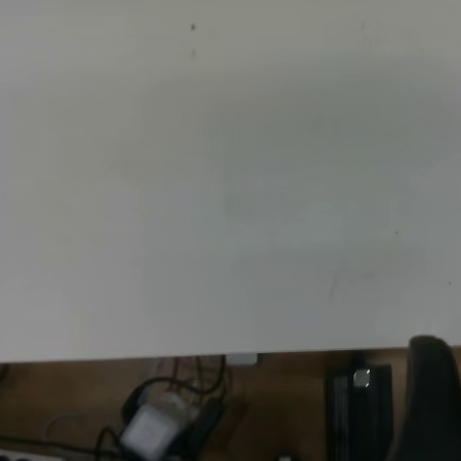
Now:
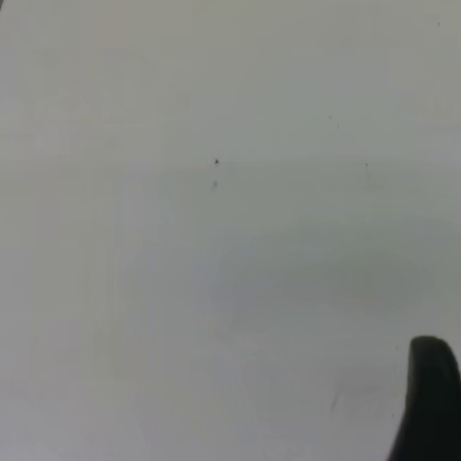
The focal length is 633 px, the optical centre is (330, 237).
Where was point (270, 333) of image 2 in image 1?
[265, 220]
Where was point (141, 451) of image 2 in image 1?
[144, 341]
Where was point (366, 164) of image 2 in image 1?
[361, 24]
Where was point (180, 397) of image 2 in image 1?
[178, 288]
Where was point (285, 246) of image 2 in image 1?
[275, 125]
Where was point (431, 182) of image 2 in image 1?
[434, 45]
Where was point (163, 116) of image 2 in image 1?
out of view
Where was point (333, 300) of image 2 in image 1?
[328, 184]
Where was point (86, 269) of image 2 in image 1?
[64, 156]
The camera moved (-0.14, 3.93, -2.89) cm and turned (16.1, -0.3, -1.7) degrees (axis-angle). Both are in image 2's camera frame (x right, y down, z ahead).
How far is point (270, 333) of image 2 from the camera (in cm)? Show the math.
In image 1: (265, 220)
Lens distortion: small
Corrected for the turn = (265, 220) rotated by (-16.1, 0.3, 1.7) degrees = (264, 399)
Parallax in y = 399 - 333 = 66 px
Pixels from centre = 399 - 237 = 162 px
Depth = (focal length * move down - pixels from centre * move ahead) / parallax = (633 * 3.93 - 162 * (-2.89)) / 66 = (2487.69 - (-468.18)) / 66 = 2955.87 / 66 = 44.8 cm
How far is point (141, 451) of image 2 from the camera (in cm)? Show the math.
In image 1: (144, 341)
Lens distortion: small
Corrected for the turn = (144, 341) rotated by (-16.1, 0.3, 1.7) degrees = (125, 531)
Parallax in y = 531 - 451 = 80 px
Pixels from centre = 531 - 237 = 294 px
Depth = (focal length * move down - pixels from centre * move ahead) / parallax = (633 * 3.93 - 294 * (-2.89)) / 80 = (2487.69 - (-849.66)) / 80 = 3337.35 / 80 = 41.7 cm
